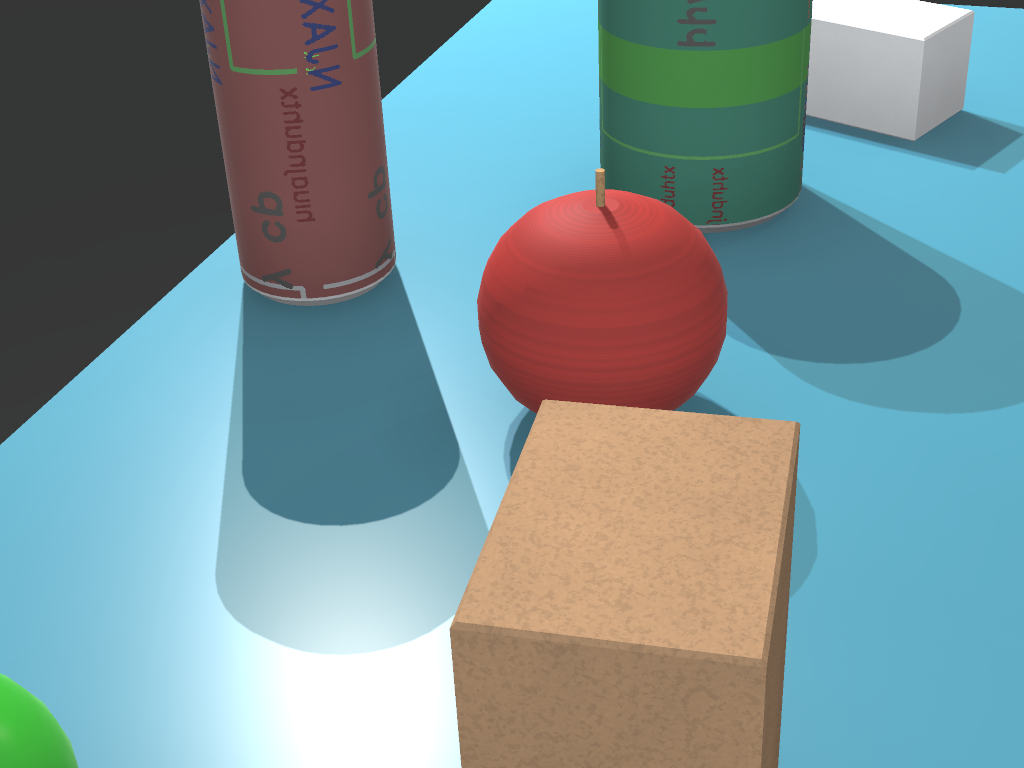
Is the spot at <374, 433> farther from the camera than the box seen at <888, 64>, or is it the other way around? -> box seen at <888, 64>
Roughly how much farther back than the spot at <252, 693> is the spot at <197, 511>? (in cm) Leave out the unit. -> 6.2
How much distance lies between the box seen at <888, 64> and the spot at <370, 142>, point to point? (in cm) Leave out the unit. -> 22.5
